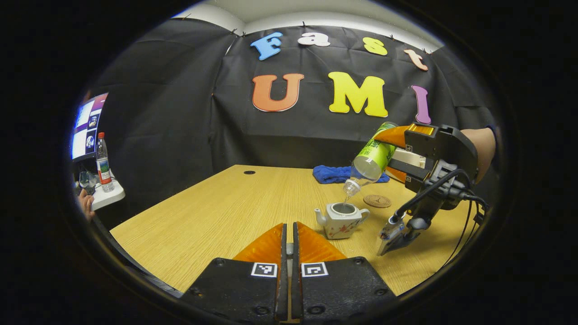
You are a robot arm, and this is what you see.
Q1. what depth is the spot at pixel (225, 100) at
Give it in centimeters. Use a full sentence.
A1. Seen from the camera, the spot at pixel (225, 100) lies at a depth of 71.7 centimeters.

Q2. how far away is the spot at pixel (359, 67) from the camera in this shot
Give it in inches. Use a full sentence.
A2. The spot at pixel (359, 67) is at a depth of 23.0 inches.

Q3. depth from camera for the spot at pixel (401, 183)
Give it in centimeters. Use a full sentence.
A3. In this image, the depth of the spot at pixel (401, 183) is roughly 47.8 centimeters.

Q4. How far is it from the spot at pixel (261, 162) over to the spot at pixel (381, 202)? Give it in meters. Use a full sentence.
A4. The spot at pixel (381, 202) lies at a distance from the spot at pixel (261, 162) of about 0.622 meters.

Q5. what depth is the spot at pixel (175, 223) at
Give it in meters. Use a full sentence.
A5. The spot at pixel (175, 223) sits 0.202 meters from the camera.

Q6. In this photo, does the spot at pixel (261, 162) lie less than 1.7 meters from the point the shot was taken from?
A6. yes

